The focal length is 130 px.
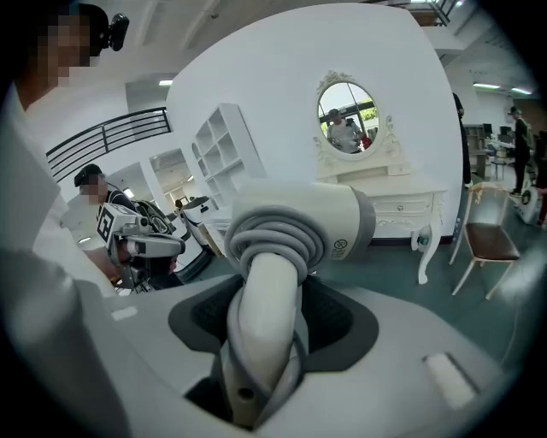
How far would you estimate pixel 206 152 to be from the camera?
1539mm

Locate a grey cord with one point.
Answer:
[277,244]

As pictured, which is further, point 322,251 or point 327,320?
point 322,251

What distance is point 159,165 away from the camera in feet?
8.861

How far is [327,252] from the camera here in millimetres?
89

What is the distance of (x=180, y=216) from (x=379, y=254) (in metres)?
3.224

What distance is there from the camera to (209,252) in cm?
225.5

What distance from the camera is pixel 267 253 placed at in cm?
8.1

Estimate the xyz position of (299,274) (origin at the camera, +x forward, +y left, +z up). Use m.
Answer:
(0.080, -0.017, -0.038)

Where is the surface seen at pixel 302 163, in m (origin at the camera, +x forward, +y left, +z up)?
(1.216, -0.285, 0.527)

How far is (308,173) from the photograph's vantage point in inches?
48.46

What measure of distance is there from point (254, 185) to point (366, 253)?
4.821 feet

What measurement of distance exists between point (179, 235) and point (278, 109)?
2291mm

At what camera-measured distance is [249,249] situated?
3.34 inches

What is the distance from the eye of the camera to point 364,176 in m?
0.865

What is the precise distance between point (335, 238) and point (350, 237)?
1.3 cm

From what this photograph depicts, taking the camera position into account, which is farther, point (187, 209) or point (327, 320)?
point (187, 209)

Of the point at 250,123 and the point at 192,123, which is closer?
the point at 250,123
